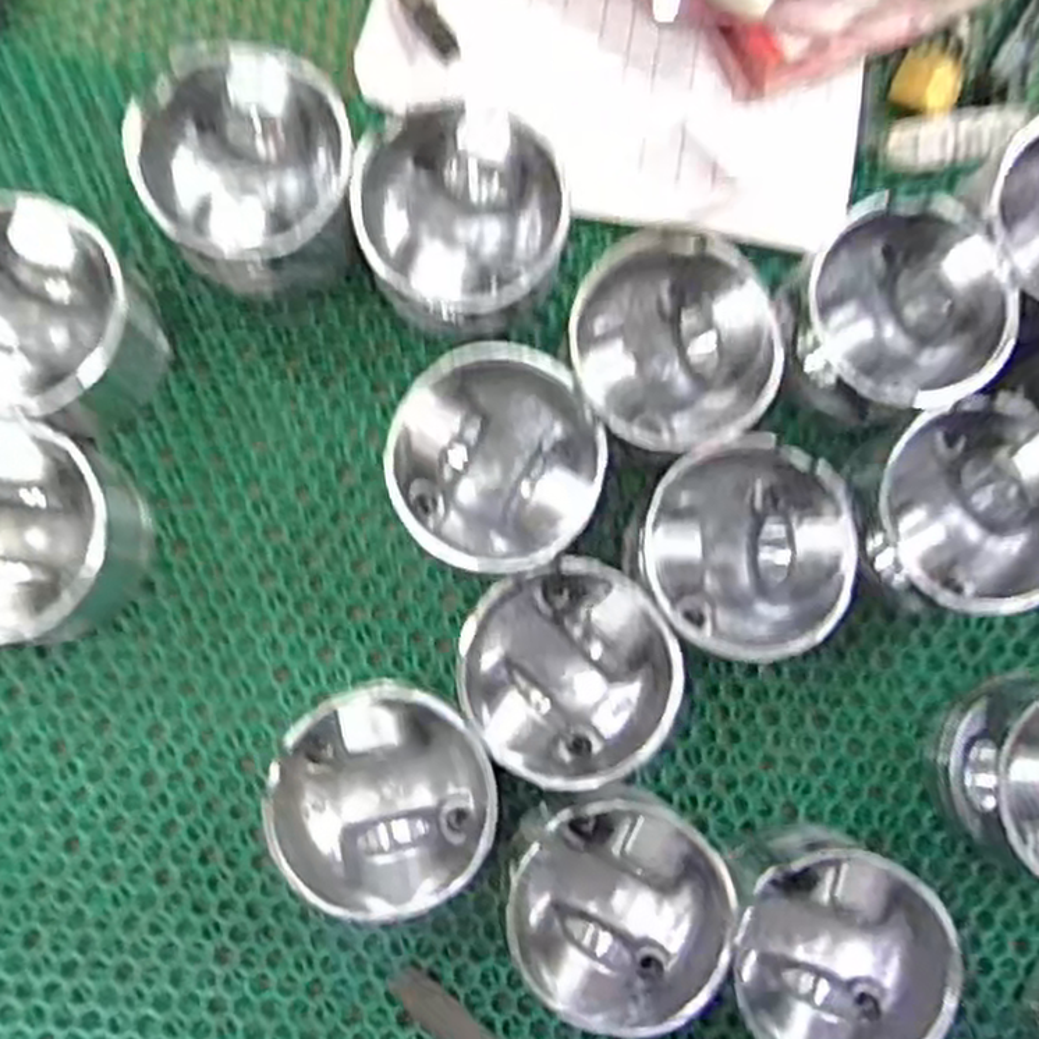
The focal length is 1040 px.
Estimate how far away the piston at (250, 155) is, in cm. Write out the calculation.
Edges: (244, 41), (244, 298)
True size ≈ 11.2 cm
Size in pixels = 298 - 41 = 257 px
Depth = focal length × true size / size in pixels = 1040 × 11.2 / 257 = 45.3 cm
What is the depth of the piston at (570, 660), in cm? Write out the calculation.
Edges: (570, 555), (570, 792)
True size ≈ 10.1 cm
Size in pixels = 792 - 555 = 237 px
Depth = focal length × true size / size in pixels = 1040 × 10.1 / 237 = 44.3 cm
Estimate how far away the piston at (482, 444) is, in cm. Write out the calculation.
Edges: (495, 341), (495, 575)
True size ≈ 10.1 cm
Size in pixels = 575 - 341 = 234 px
Depth = focal length × true size / size in pixels = 1040 × 10.1 / 234 = 44.9 cm
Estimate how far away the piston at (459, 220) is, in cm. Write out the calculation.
Edges: (459, 101), (459, 339)
True size ≈ 10.5 cm
Size in pixels = 339 - 101 = 238 px
Depth = focal length × true size / size in pixels = 1040 × 10.5 / 238 = 45.9 cm
